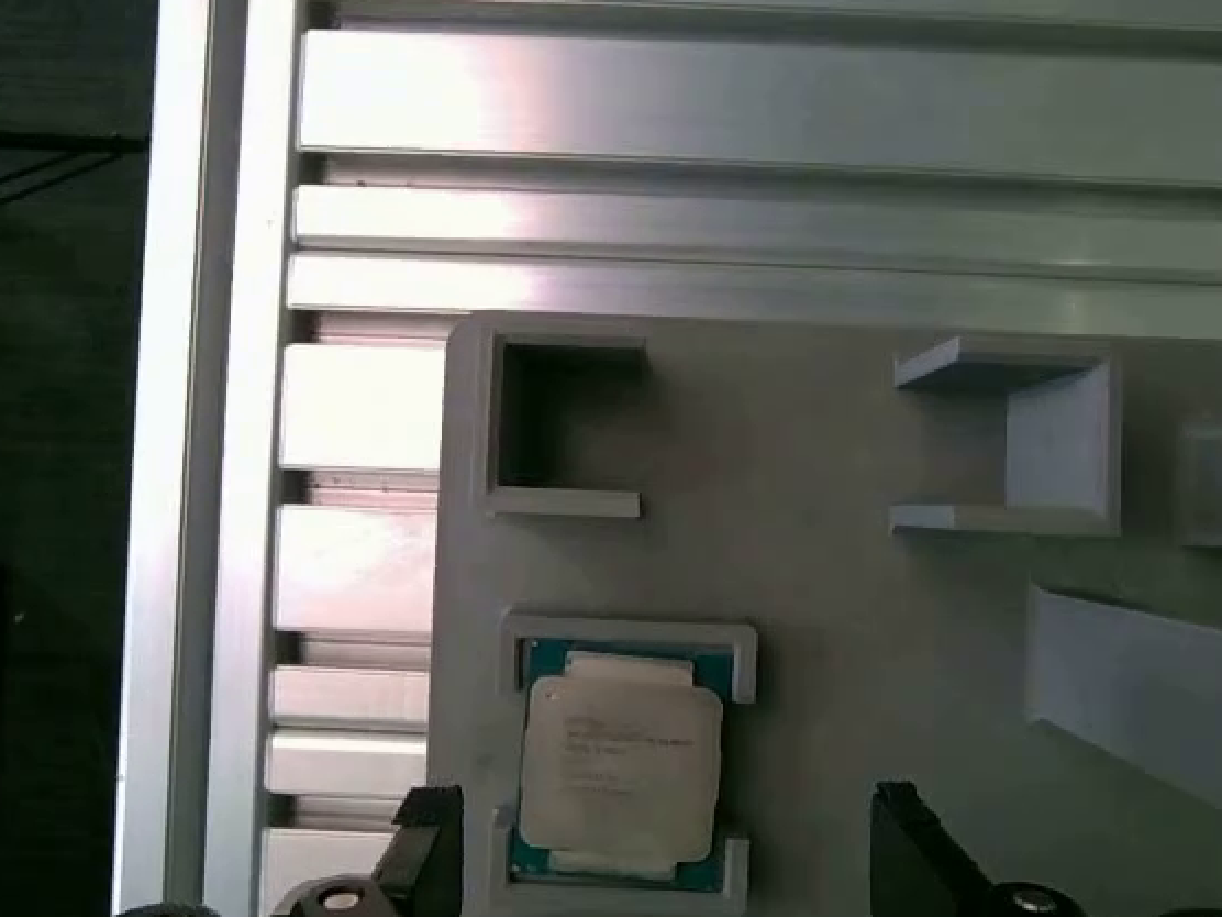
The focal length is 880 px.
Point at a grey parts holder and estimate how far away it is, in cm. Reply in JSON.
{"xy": [1060, 385], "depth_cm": 18.4}
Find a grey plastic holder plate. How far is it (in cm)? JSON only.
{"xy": [765, 445], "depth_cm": 20.8}
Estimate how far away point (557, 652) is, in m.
0.196
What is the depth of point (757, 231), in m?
0.218
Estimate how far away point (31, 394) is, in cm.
108.1
